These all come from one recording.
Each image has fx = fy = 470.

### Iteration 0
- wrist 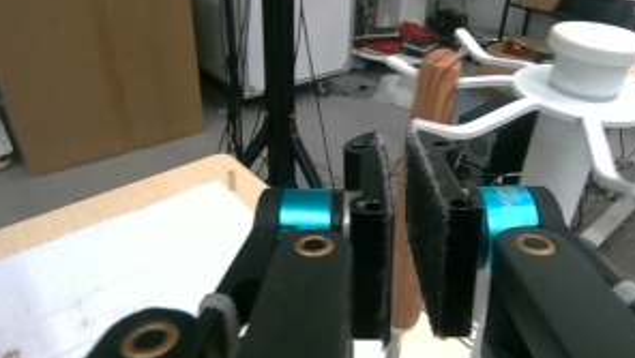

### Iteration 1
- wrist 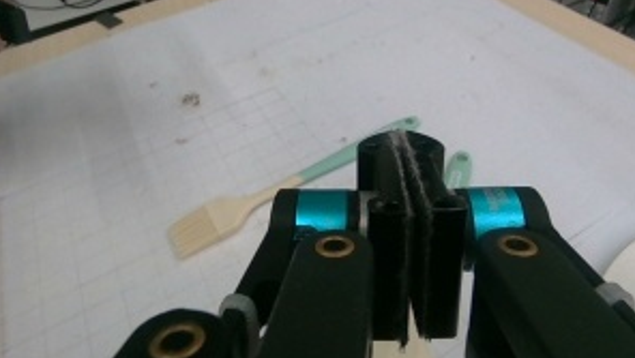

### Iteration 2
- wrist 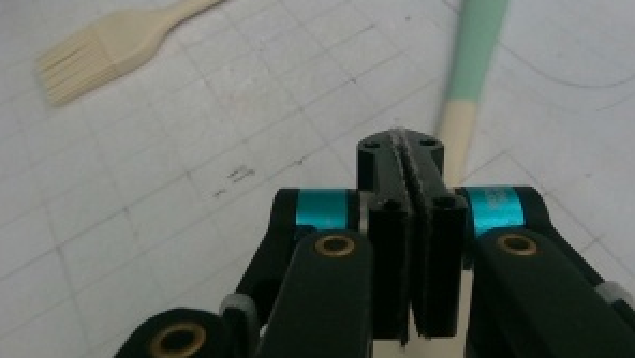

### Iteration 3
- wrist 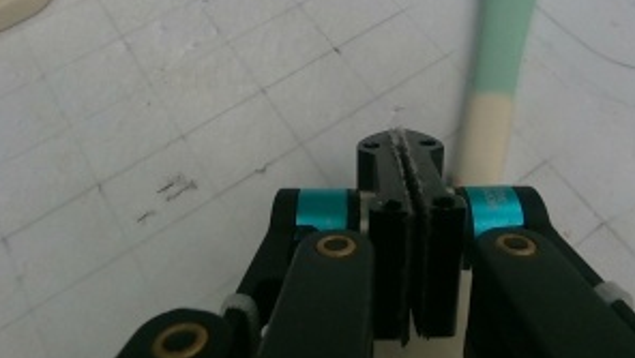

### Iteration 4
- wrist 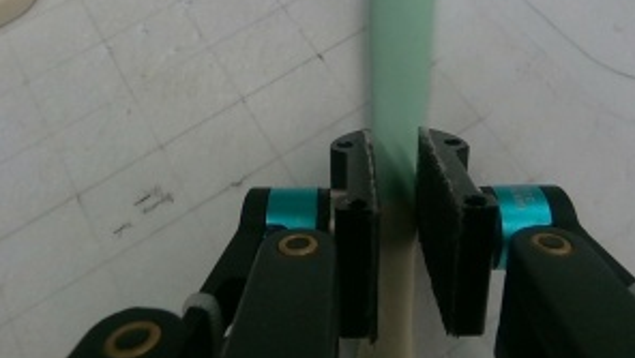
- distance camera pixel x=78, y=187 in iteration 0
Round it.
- About 6 feet
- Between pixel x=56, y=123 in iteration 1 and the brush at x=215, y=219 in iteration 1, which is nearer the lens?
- The brush at x=215, y=219 in iteration 1
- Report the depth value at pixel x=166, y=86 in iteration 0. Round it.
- About 7 feet
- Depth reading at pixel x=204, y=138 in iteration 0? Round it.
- About 7 feet
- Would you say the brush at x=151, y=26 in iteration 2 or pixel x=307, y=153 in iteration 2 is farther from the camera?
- The brush at x=151, y=26 in iteration 2
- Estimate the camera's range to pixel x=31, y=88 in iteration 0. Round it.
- About 6 feet
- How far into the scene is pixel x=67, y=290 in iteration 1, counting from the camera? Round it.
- About 1 foot
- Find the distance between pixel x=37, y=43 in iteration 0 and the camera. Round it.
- About 6 feet
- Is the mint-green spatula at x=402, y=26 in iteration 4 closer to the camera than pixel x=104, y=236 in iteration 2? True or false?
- True
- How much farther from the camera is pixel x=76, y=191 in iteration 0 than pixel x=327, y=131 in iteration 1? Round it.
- 5 feet
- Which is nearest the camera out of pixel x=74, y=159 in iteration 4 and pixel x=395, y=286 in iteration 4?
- Pixel x=395, y=286 in iteration 4
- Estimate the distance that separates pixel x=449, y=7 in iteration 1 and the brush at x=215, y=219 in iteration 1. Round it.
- About 1 foot
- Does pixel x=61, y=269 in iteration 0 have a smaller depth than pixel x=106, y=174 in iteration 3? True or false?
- False
